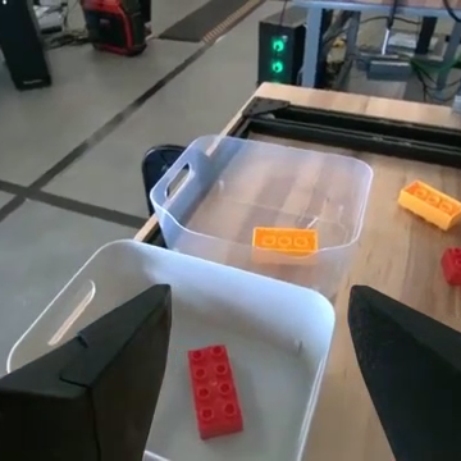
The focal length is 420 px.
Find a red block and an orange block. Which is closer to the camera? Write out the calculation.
Red block: pixel (215, 392), depth: about 30.1 cm
Orange block: pixel (284, 240), depth: about 41.0 cm
Comparison: 30.1 < 41.0
Closer to the camera: red block
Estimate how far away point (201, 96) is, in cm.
266.5
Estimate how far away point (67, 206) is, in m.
1.878
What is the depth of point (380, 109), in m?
0.654
